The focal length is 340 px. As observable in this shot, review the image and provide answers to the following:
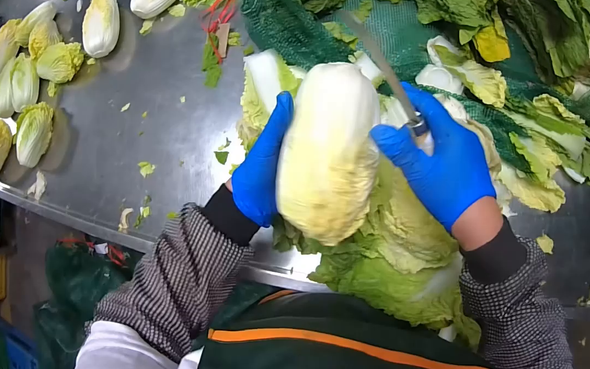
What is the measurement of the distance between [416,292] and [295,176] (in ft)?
0.903

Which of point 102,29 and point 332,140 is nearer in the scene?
point 332,140

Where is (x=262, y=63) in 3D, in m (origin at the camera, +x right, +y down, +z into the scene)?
(-0.057, -0.205, 0.545)

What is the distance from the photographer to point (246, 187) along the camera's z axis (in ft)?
1.054

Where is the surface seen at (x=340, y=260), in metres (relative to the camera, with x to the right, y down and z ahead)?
(0.063, 0.106, 0.458)

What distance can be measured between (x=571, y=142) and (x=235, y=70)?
24.14 inches

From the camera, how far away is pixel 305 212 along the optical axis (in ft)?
0.954

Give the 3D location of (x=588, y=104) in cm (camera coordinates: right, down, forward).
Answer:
(50.8, -14.3, 40.4)

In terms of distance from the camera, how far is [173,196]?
1.838 feet

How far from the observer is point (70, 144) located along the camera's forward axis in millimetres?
608

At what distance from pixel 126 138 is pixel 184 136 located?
0.425 feet

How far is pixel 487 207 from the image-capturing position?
0.780 feet

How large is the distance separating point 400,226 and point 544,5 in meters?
0.471

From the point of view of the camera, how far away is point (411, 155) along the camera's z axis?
24.6 cm

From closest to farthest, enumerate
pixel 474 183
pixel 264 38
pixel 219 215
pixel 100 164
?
pixel 474 183
pixel 219 215
pixel 264 38
pixel 100 164

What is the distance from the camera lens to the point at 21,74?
23.26 inches

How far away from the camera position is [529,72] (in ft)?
1.637

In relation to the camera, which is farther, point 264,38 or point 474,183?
point 264,38

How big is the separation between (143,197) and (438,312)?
0.516m

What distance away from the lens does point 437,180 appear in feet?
0.829

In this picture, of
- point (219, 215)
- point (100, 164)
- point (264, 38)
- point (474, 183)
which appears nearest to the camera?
point (474, 183)

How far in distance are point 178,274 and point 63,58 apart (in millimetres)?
611

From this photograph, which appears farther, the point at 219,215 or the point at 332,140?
the point at 219,215
